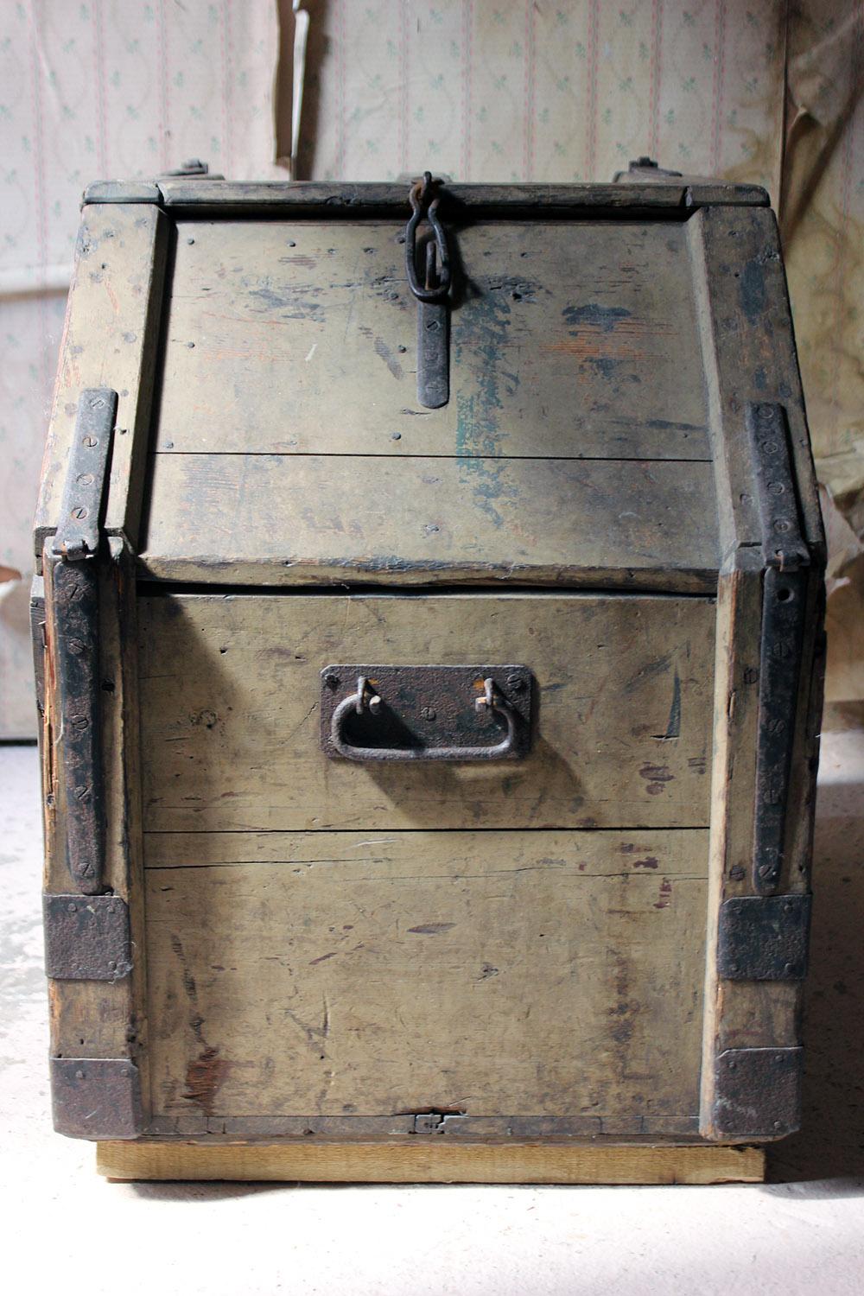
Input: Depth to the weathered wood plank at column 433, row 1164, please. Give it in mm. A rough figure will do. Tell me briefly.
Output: Approximately 1133 mm.
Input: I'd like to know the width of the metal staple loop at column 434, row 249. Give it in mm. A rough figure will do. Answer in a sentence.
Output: That'd be about 27 mm.
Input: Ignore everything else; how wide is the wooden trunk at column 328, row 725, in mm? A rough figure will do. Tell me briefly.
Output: About 501 mm, judging by the image.
